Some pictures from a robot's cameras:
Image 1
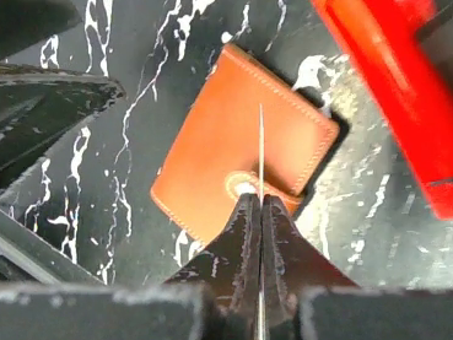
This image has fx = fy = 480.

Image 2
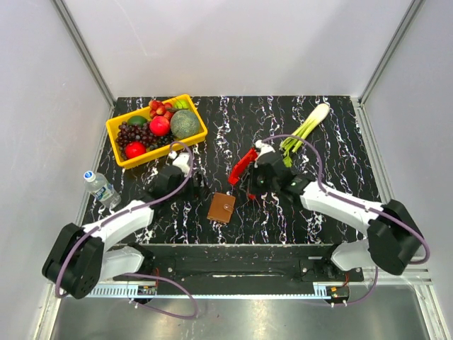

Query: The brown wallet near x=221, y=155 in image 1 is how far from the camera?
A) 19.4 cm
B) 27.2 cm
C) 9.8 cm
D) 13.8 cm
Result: B
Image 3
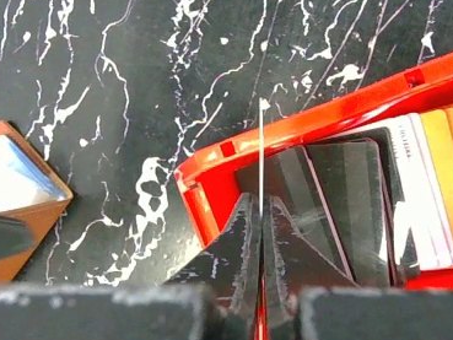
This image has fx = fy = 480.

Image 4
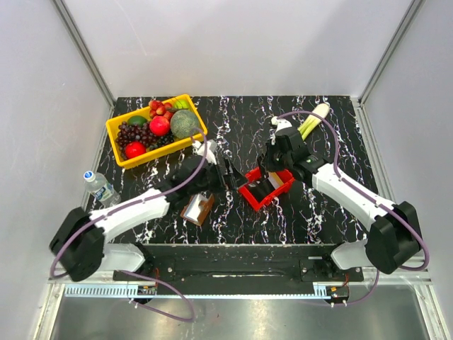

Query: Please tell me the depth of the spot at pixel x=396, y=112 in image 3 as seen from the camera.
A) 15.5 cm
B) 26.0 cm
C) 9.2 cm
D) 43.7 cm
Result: B
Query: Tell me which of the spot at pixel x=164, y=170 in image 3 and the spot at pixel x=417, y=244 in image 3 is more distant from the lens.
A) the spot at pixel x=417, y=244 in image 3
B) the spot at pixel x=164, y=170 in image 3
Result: B
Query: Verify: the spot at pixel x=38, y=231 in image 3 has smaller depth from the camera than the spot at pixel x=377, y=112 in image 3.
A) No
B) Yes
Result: A
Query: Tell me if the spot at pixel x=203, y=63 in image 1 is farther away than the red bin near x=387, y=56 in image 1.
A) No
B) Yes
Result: B
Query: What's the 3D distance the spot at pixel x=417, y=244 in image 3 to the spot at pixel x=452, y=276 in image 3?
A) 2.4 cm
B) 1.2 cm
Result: A
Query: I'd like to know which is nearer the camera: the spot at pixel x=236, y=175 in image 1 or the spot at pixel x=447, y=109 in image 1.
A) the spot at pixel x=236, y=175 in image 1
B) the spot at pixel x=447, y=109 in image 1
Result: B
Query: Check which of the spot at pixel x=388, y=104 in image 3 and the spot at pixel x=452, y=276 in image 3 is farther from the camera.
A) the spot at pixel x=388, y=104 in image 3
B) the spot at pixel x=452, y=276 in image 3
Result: B
